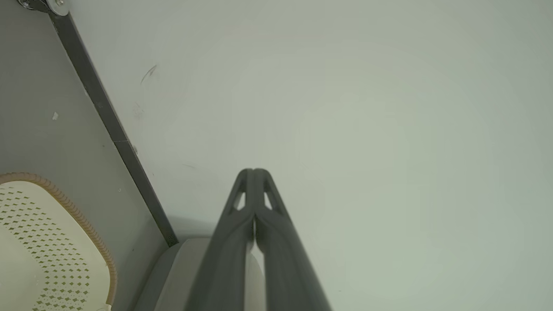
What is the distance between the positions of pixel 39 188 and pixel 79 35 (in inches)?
14.06

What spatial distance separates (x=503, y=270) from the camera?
2.875 ft

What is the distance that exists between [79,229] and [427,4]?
700 millimetres

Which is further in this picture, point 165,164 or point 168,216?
point 168,216

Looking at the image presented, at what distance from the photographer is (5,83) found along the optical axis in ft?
1.26

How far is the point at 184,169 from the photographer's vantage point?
70.1 centimetres

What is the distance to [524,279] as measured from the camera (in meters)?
0.89

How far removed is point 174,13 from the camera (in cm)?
46.7

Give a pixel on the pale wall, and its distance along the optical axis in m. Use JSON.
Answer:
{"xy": [394, 116], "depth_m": 0.578}

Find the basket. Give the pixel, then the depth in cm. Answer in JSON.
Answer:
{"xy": [27, 230], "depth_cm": 37.9}

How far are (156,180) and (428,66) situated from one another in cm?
72.7

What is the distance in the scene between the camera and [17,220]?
36.1 cm

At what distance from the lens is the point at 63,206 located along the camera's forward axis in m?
0.35

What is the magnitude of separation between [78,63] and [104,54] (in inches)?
2.74

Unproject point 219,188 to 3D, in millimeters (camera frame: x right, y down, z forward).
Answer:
(-162, 96, 732)

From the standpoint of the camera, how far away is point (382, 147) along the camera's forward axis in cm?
62.7

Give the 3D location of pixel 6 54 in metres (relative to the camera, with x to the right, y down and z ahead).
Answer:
(-0.472, -0.177, 0.386)

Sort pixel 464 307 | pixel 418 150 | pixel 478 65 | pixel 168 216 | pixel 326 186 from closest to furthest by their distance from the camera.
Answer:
1. pixel 478 65
2. pixel 418 150
3. pixel 326 186
4. pixel 168 216
5. pixel 464 307

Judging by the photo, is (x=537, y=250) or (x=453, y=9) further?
(x=537, y=250)
